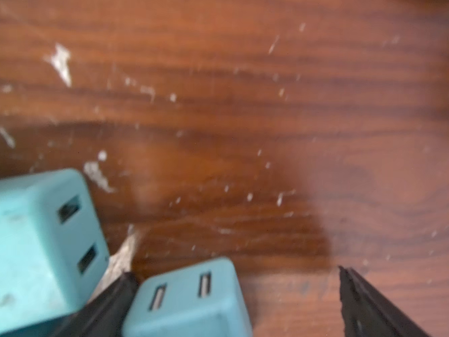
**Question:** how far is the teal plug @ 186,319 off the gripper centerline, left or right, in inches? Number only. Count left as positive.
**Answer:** 0.7

